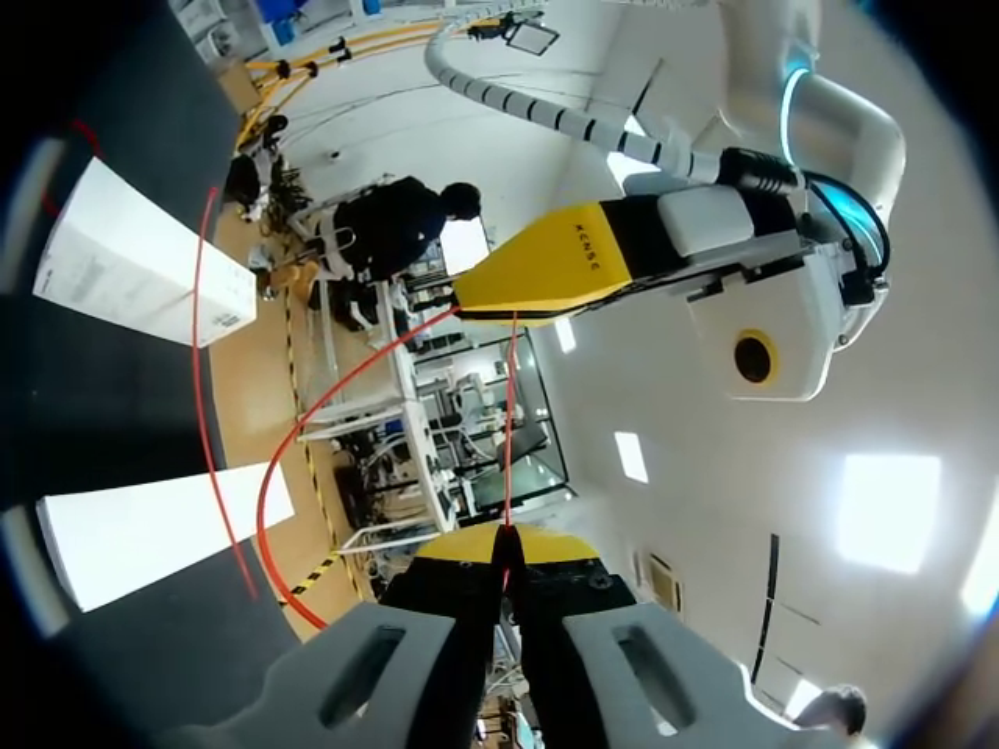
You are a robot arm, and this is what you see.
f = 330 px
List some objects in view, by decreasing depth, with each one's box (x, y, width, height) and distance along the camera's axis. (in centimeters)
- computer monitor: [440, 218, 50, 58], 223.5 cm
- white desk: [298, 282, 159, 272], 173.6 cm

